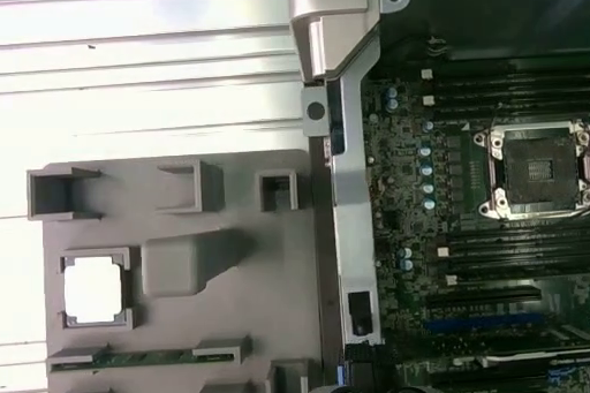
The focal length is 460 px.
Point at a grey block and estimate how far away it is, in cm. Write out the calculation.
Pixel: (53, 188)
Edge pixels: (63, 167), (63, 220)
Size in the image = 220 - 167 = 53 px
Real size ≈ 3.8 cm
Distance = focal length · real size / size in the image = 460 · 3.8 / 53 = 33.0 cm
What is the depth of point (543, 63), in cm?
36.2
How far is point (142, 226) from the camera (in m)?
0.363
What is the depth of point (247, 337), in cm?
36.3
